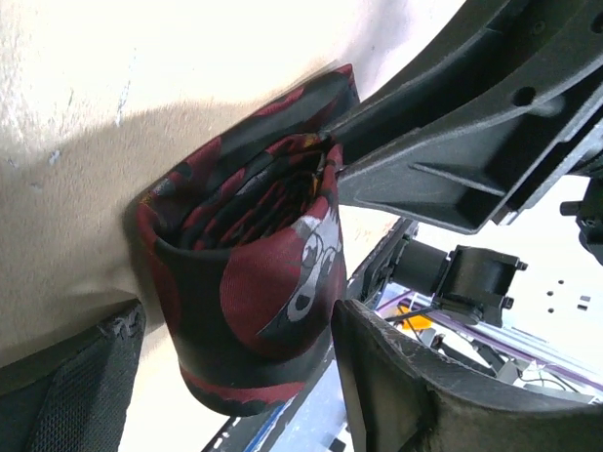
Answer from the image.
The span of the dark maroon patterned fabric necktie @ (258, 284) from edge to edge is 6.4 cm.
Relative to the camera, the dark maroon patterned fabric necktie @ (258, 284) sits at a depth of 11.9 cm.
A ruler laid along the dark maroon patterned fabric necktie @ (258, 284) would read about 10.7 cm.
